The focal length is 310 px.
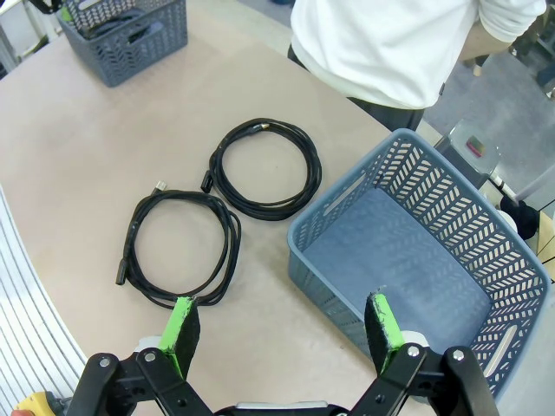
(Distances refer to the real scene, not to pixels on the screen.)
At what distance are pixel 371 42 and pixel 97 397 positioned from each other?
544 millimetres

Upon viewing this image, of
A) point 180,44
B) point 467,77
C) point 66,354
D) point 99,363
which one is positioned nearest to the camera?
point 99,363

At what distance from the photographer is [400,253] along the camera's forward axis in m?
0.426

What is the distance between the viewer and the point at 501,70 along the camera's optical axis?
2226 mm

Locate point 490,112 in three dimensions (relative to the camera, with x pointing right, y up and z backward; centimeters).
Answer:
(163.0, 78.1, -191.8)

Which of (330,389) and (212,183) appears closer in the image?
(330,389)

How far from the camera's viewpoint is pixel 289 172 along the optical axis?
0.472 meters

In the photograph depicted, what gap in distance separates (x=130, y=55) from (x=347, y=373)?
2.100 feet

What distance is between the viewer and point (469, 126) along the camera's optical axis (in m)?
1.247

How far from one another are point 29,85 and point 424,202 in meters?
0.860

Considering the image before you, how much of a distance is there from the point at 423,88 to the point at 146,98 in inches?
19.80

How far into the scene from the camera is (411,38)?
1.360ft

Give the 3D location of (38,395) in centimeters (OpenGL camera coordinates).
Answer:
(-42.0, -32.0, -36.6)

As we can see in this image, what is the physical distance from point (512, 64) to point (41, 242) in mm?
3779

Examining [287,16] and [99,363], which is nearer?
[99,363]

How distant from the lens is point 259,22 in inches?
82.13

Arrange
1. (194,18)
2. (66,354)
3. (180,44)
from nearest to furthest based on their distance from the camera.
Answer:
(66,354), (180,44), (194,18)

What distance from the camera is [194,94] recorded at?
0.528 metres

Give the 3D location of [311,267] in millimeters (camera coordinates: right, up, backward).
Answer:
(32, -49, -287)

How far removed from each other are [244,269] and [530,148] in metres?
2.514

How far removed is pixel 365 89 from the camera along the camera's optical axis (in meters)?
0.527

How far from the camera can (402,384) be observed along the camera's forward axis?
0.252 ft

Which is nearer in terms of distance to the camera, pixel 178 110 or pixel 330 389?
pixel 330 389
